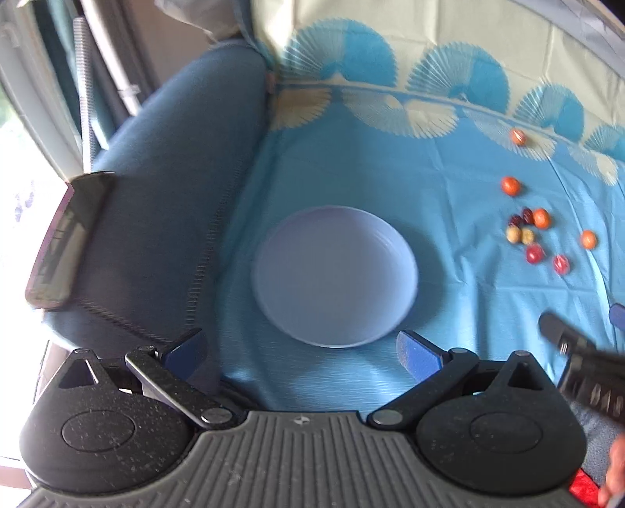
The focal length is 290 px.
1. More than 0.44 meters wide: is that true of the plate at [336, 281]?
No
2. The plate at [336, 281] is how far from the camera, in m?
That's 0.352 meters.
